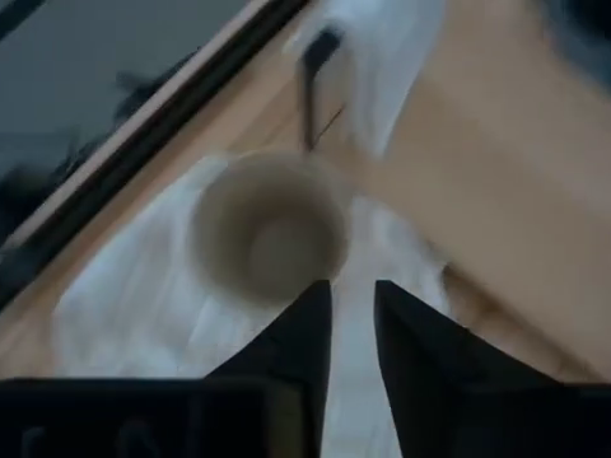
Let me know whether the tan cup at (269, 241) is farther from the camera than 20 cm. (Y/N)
Y
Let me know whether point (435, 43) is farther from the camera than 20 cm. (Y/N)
Y
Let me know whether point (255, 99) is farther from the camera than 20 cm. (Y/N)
Y
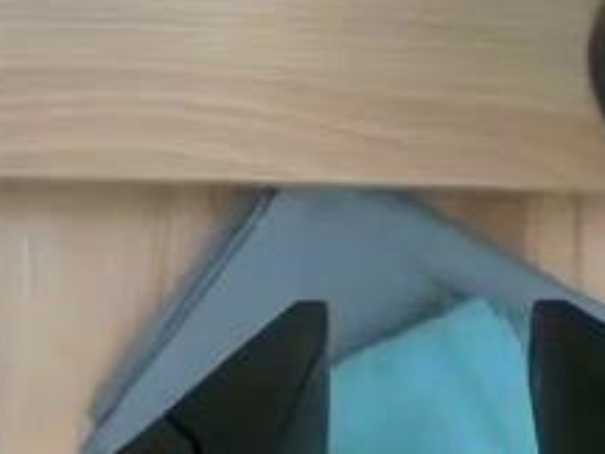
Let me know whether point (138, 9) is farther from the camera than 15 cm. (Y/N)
Y
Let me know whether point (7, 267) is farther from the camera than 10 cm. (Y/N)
Y
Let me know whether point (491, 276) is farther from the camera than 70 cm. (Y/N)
N
